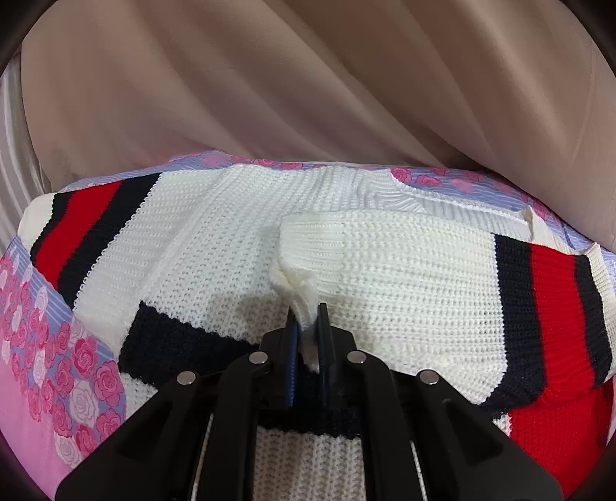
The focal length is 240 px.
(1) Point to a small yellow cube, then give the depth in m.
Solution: No small yellow cube in view, so I can't say.
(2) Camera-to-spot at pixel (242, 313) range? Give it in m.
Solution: I'd estimate 0.118 meters.
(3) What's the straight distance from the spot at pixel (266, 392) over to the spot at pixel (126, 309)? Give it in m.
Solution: I get 0.119 meters.
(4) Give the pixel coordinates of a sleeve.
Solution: (415, 277)
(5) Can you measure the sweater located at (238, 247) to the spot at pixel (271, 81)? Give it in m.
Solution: 0.179 meters
